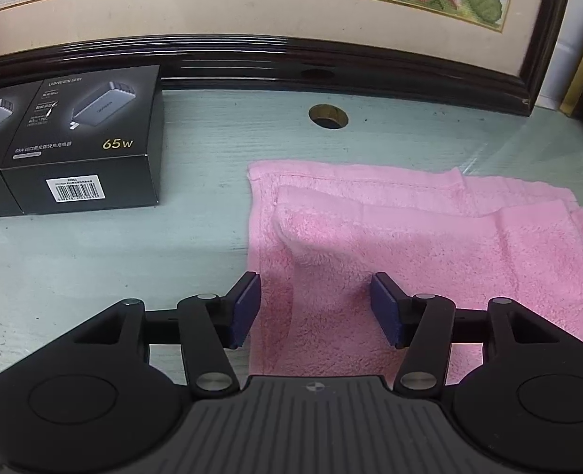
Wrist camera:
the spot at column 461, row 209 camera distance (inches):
9
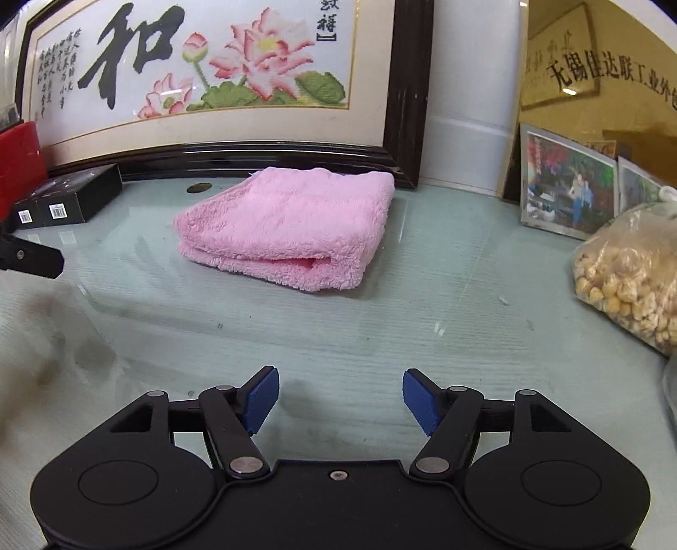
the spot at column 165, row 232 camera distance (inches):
11
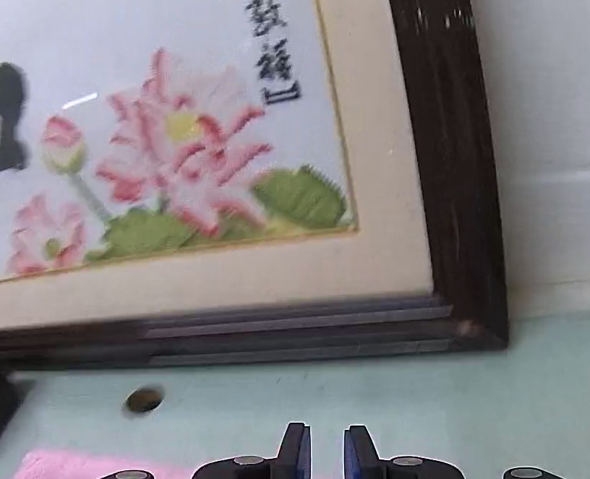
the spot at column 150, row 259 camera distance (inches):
16
